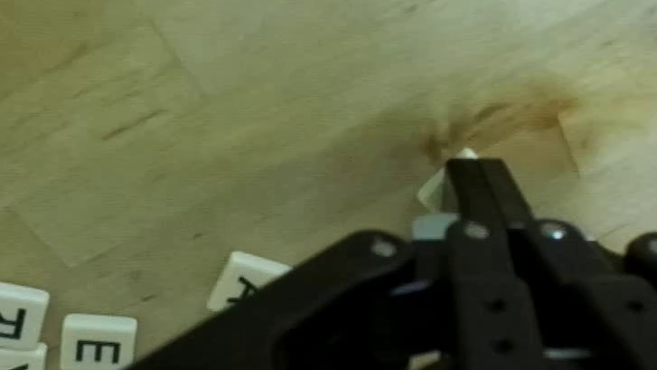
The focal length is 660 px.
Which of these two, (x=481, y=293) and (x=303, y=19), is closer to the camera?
(x=481, y=293)

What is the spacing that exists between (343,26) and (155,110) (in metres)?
0.048

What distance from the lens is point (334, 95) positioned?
0.158 metres

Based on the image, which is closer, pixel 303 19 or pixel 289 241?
pixel 303 19

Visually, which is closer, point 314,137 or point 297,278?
point 297,278

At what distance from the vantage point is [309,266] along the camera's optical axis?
117 mm

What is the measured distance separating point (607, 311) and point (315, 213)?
92 millimetres

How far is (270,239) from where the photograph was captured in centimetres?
17.9

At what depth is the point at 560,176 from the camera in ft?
0.587

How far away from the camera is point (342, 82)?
0.513ft

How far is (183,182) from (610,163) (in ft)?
0.372

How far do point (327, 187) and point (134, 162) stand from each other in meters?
0.048

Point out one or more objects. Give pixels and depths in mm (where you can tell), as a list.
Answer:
- half-hidden letter tile (434,193)
- wooden tabletop (275,7): 144 mm

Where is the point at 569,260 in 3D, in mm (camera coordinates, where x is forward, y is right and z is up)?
(117, 43, -13)

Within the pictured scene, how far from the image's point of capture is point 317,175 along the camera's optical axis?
17.0cm

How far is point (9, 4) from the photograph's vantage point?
13.8cm

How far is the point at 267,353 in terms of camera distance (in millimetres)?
96

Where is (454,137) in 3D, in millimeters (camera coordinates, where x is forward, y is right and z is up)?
(168, 32, 12)
